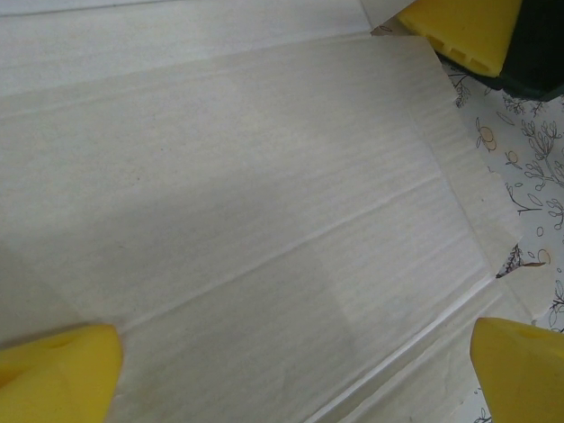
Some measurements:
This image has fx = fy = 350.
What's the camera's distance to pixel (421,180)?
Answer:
About 15.7 cm
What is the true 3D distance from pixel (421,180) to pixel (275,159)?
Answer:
About 7.0 cm
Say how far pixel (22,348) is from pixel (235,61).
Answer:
About 11.4 cm
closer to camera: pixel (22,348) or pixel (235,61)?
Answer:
Pixel (22,348)
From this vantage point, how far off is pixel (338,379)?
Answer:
About 12.0 cm
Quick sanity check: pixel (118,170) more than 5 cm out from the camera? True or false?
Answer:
True
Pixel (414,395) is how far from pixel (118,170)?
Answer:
About 13.1 cm
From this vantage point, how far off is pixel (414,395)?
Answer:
About 12.9 cm
